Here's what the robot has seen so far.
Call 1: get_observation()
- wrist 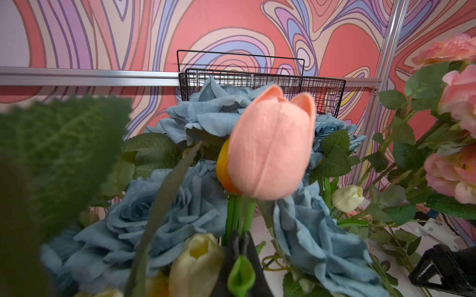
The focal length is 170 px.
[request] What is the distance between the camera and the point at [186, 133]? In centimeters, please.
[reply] 10.5 centimeters.
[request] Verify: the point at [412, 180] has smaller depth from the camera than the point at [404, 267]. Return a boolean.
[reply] True
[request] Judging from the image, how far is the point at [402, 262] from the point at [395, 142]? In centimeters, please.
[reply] 44.1 centimeters.
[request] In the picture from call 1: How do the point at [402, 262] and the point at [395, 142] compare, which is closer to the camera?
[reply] The point at [395, 142].
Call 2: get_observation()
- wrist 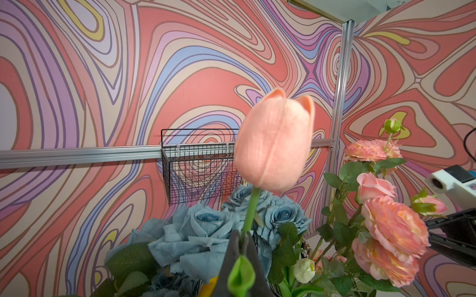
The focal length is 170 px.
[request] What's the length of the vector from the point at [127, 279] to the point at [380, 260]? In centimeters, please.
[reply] 30.4 centimeters.
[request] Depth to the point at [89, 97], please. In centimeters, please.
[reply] 38.8 centimeters.
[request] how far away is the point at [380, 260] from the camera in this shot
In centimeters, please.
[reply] 22.5 centimeters.
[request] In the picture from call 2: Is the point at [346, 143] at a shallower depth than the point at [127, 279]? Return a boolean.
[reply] False
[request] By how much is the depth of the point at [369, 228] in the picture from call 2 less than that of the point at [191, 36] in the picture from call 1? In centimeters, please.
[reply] 19.3 centimeters.
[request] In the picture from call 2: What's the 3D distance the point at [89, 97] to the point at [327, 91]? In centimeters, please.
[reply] 86.9 centimeters.
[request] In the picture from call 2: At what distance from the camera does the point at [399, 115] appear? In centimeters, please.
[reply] 61.1 centimeters.
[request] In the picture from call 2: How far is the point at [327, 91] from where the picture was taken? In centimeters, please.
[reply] 77.8 centimeters.
